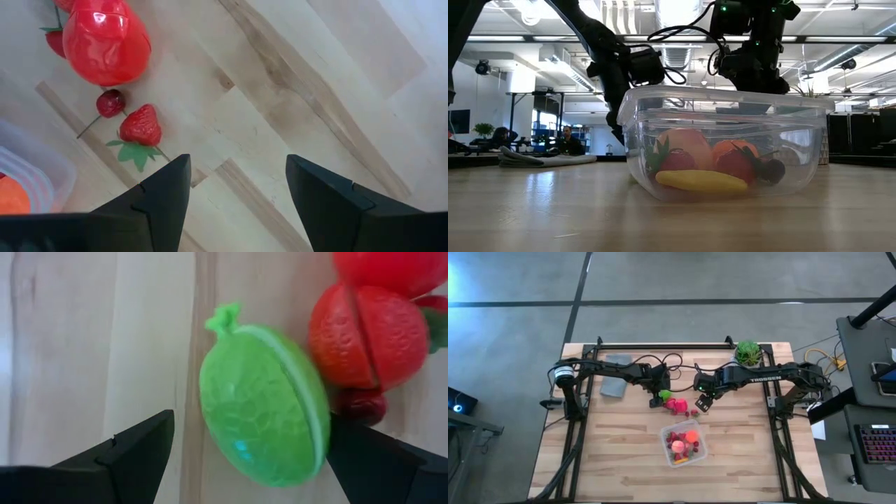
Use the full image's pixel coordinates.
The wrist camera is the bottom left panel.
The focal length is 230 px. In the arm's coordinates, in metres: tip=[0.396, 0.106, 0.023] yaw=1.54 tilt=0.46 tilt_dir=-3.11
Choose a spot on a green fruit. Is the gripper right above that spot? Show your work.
Green fruit: pixel (262, 423)
Where the gripper would land: (246, 419)
Offset right in the image ≈ 0.005 m
Offset up in the image ≈ 0.000 m
Image right, in the arm's axes = (cos(yaw), sin(yaw)) = (cos(1.54), sin(1.54)) = (0.031, 1.000)
Image up, in the arm's axes = (-sin(yaw), cos(yaw)) = (-1.000, 0.031)
Move = offset right * image right + offset up * image up = 0.005 * (0.031, 1.000) + 0.000 * (-1.000, 0.031) = (0.000, 0.005) m
New position = tip + move = (0.396, 0.106) + (0.000, 0.005) = (0.396, 0.111) m
Length of the move = sqrt(0.000^2 + 0.005^2) = 0.005 m
Lined up (within 0.02 m)? 0.005 < 0.02, so yes
